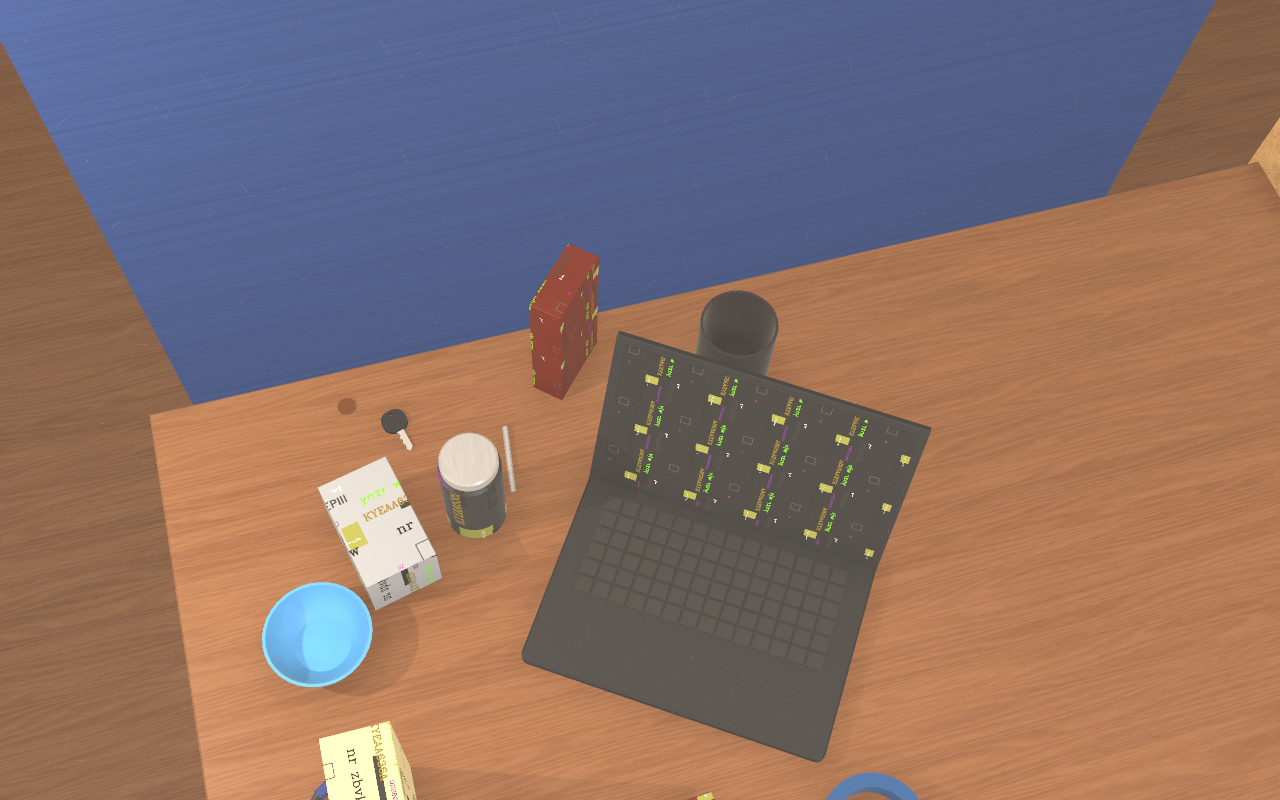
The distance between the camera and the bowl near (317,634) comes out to 142 cm.
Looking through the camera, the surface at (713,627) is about 143 cm away.
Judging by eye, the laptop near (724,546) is 147 cm from the camera.
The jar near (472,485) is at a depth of 136 cm.
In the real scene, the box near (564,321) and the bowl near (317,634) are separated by 40 cm, point to point.
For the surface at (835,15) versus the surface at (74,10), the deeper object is the surface at (835,15).
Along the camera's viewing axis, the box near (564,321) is 142 cm out.
